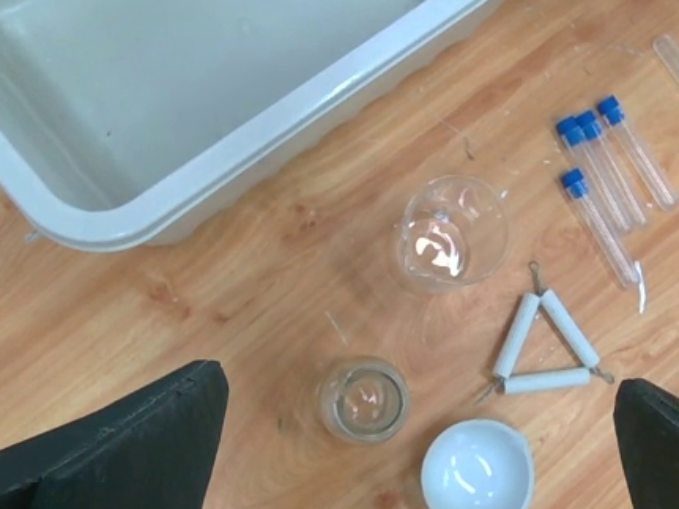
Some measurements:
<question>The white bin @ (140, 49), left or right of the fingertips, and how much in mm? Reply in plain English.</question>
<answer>The off-center distance of the white bin @ (140, 49) from the gripper centerline is 166 millimetres to the left.</answer>
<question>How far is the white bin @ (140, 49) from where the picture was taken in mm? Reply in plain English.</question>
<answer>The camera's distance to the white bin @ (140, 49) comes out to 392 millimetres.</answer>
